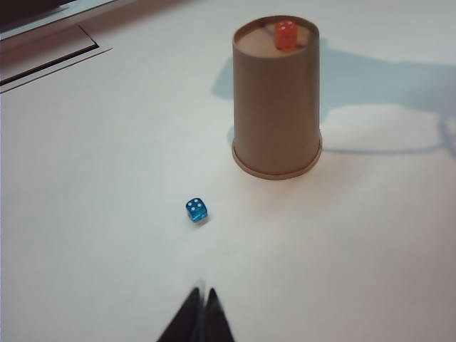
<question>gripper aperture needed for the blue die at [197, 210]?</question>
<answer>1.2 cm</answer>
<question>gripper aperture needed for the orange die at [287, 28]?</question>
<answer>1.3 cm</answer>
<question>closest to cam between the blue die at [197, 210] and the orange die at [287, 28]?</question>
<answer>the orange die</answer>
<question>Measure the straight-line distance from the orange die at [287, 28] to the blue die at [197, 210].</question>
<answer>12.7 cm</answer>
